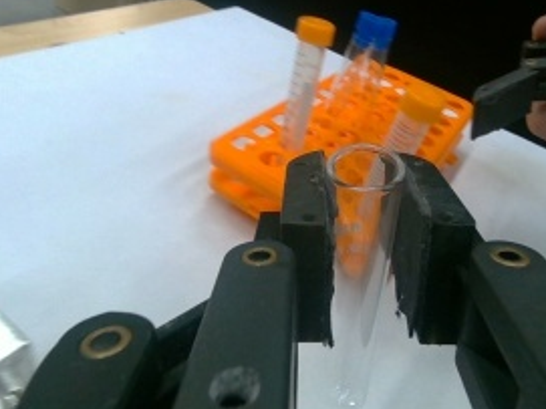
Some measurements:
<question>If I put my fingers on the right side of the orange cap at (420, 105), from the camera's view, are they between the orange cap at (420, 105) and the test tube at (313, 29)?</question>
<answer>no</answer>
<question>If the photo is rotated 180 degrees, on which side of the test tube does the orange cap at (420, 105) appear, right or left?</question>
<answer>left</answer>
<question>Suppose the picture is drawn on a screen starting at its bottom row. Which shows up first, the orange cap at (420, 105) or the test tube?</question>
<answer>the orange cap</answer>
